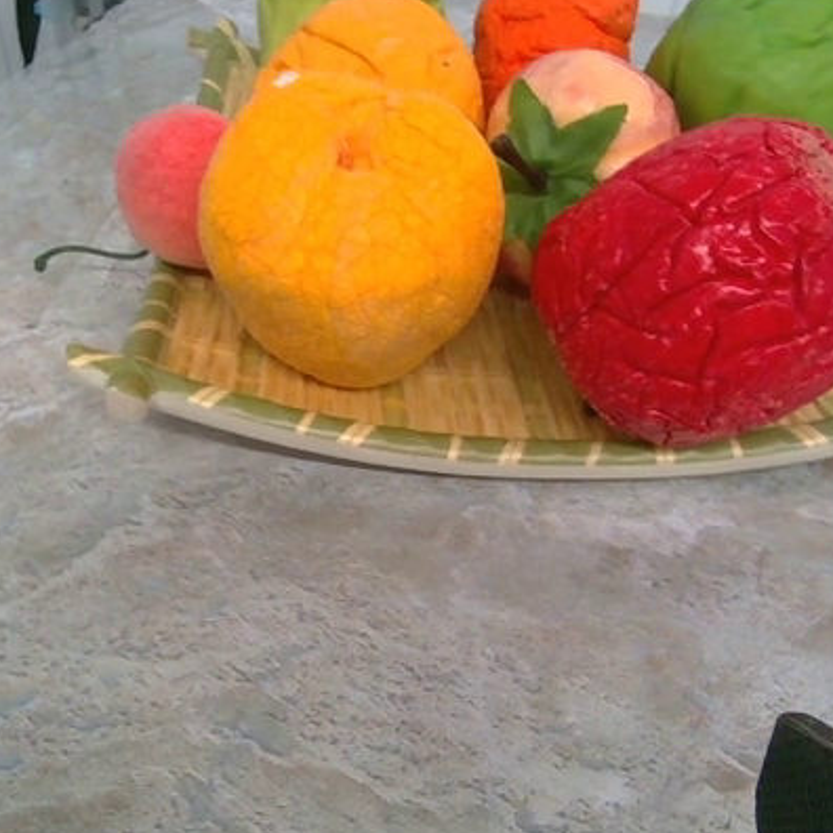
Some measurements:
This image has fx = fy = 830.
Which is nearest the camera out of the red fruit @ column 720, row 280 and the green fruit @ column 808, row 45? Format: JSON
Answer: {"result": "red fruit"}
